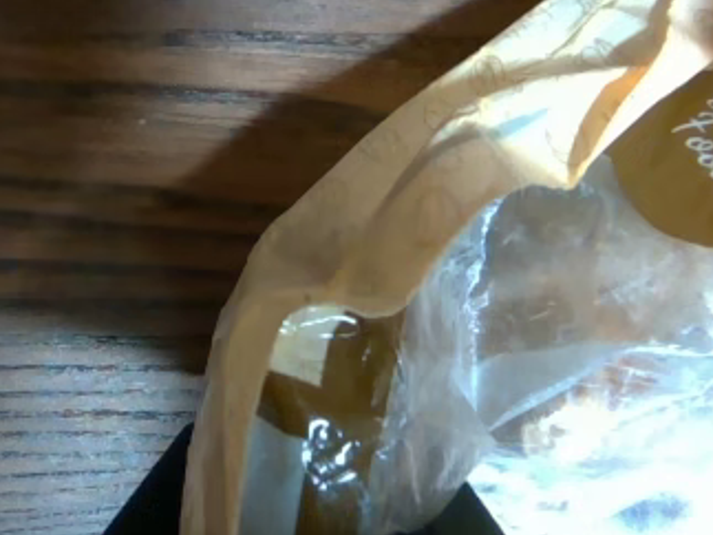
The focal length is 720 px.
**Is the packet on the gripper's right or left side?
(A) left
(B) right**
(B) right

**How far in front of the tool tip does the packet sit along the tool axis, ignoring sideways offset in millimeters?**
13 millimeters

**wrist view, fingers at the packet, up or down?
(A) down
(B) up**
(B) up

